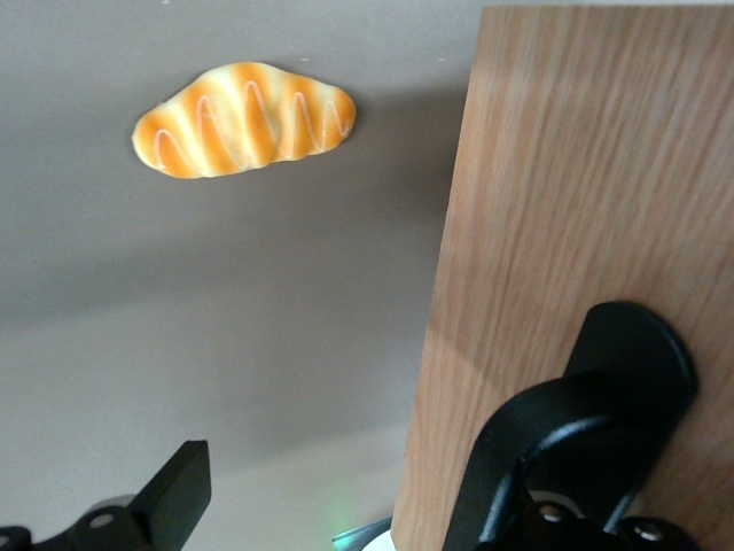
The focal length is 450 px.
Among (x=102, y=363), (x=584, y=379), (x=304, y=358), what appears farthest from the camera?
(x=304, y=358)

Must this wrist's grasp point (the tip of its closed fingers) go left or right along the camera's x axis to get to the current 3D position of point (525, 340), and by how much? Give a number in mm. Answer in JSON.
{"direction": "right", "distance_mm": 64}

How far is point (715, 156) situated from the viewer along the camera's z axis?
0.093 m

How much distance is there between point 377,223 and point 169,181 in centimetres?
15.7

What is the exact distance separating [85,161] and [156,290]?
10.1 cm

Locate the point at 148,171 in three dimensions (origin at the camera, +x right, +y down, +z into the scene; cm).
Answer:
(-14.6, -7.3, 29.1)

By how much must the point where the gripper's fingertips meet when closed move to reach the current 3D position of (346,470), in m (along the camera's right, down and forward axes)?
(-0.015, 0.164, 0.348)

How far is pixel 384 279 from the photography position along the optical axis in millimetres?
393

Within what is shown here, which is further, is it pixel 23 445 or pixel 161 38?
pixel 23 445

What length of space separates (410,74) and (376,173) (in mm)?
74

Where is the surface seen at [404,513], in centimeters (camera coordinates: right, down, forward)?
(1.9, 13.1, 25.1)

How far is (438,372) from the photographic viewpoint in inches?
7.92

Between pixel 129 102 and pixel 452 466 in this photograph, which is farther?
pixel 129 102

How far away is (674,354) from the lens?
10.0 centimetres

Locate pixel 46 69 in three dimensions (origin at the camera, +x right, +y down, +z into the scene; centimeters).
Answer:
(-18.2, -12.0, 24.9)

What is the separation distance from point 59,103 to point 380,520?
57.0cm

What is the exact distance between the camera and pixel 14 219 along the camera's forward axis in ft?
0.922

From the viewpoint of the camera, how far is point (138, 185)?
0.962 ft

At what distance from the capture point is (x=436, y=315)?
199mm

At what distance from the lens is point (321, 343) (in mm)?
408

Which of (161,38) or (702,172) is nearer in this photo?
(702,172)

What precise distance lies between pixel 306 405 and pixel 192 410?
0.106m

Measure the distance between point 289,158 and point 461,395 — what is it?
0.627 feet

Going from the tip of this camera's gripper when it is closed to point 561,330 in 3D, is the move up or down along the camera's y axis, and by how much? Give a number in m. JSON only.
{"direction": "up", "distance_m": 0.038}

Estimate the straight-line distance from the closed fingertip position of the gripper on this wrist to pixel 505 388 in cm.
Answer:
6.2

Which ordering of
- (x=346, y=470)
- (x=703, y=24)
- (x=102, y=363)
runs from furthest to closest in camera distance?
(x=346, y=470) > (x=102, y=363) > (x=703, y=24)

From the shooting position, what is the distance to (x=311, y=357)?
0.412 m
